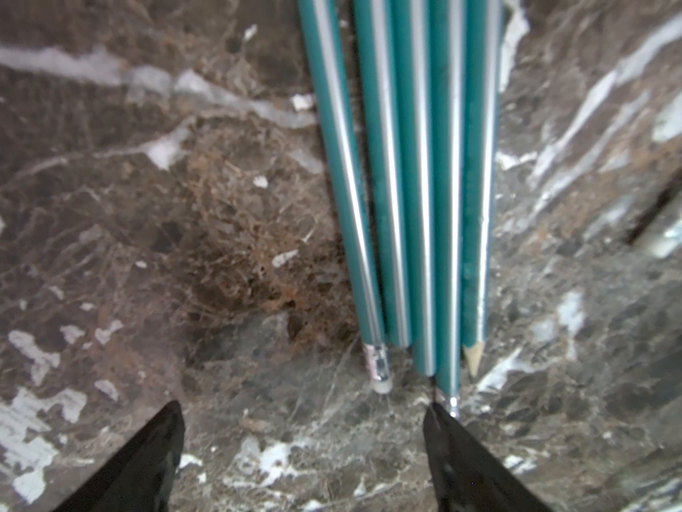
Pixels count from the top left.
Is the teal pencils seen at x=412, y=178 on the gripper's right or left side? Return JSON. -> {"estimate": "right"}
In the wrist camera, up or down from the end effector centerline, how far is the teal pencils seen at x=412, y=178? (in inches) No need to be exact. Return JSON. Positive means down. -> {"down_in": -3}
